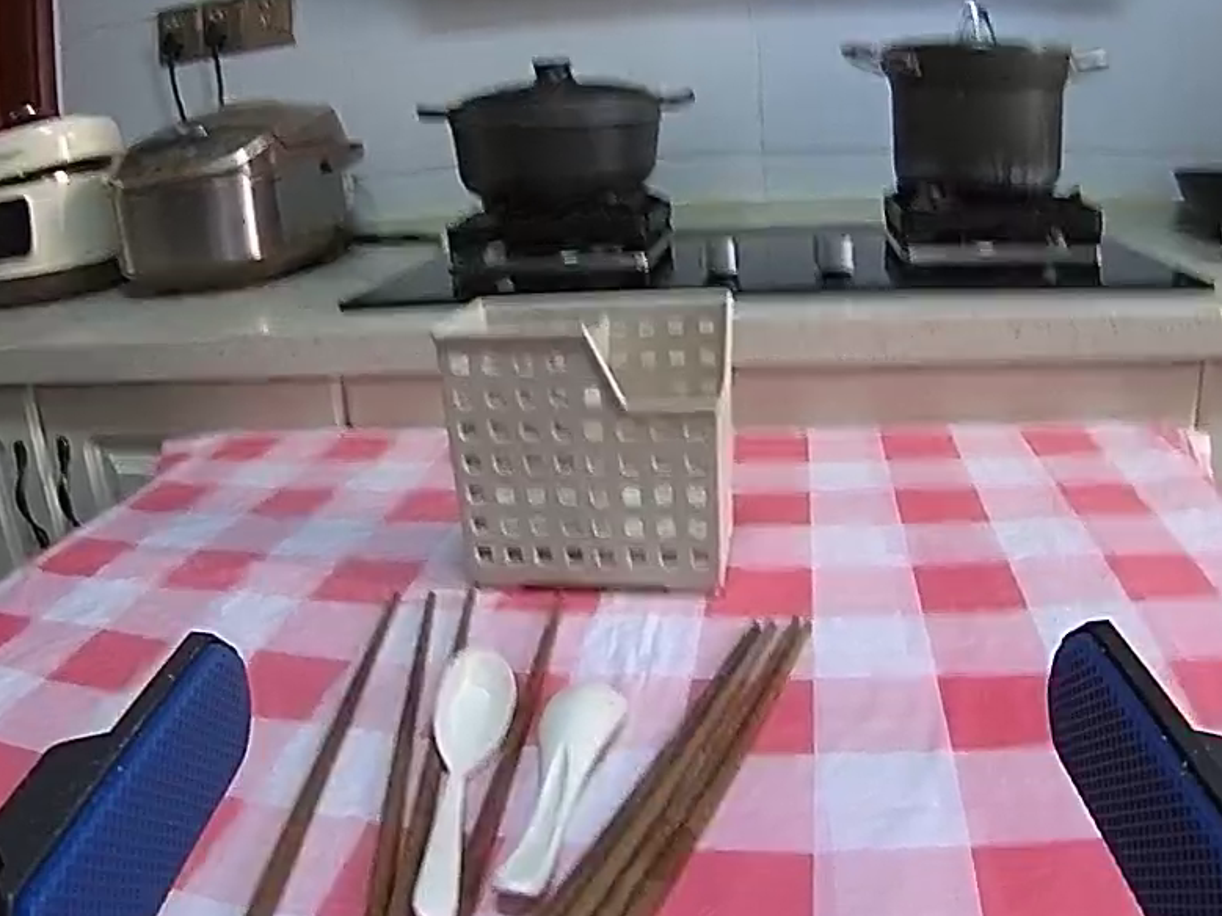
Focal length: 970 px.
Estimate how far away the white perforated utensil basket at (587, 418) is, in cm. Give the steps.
Physical span ≈ 14.6 cm
Edges: (450, 440), (730, 440)
Span in the image = 730 - 450 = 280 px
Distance from the camera = focal length · physical span / span in the image = 970 · 14.6 / 280 = 50.6 cm
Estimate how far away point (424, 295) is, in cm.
88.7
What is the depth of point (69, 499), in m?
0.903
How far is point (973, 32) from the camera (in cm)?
94.3
